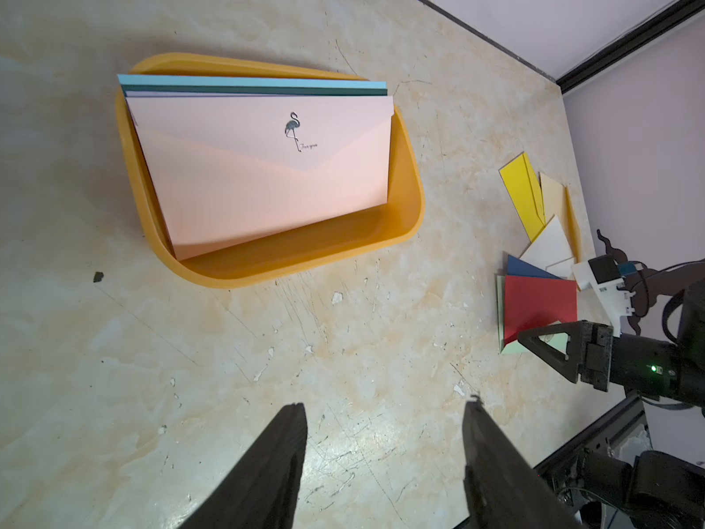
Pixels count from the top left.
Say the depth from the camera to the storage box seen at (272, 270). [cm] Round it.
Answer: I'd say 23 cm.
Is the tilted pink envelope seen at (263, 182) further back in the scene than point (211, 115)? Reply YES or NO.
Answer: YES
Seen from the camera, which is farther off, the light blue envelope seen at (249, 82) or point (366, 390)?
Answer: Point (366, 390) is further.
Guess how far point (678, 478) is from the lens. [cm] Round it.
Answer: Its depth is about 37 cm.
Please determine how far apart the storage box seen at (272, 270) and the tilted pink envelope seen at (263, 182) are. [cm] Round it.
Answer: That's roughly 8 cm.
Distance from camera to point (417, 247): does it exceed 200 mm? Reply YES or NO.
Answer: YES
